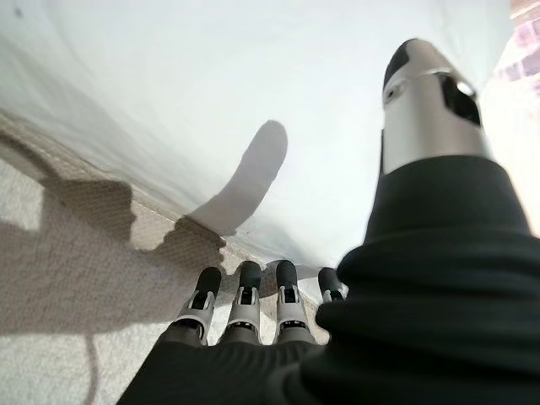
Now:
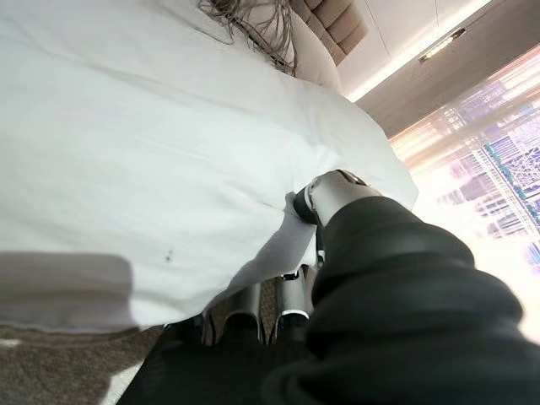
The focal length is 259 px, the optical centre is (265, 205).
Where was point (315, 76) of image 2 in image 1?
out of view
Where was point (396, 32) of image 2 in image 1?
out of view
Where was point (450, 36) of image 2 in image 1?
out of view
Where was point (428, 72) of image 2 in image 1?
out of view
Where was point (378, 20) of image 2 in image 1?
out of view
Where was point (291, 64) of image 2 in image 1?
out of view
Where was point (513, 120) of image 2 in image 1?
out of view
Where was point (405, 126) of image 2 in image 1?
out of view
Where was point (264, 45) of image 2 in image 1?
out of view
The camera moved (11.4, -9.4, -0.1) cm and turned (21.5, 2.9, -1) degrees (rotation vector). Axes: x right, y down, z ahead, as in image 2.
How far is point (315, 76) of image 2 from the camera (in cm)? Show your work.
Same point in image 1: out of view, so can't triangulate
Depth ≈ 141.7 cm
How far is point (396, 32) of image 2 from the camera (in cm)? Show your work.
Same point in image 1: out of view, so can't triangulate
Depth ≈ 200.8 cm
